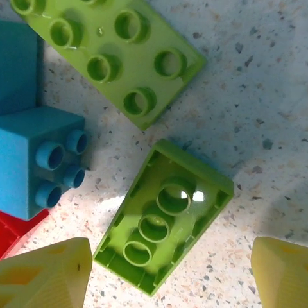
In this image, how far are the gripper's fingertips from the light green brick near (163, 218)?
roughly 0.5 in
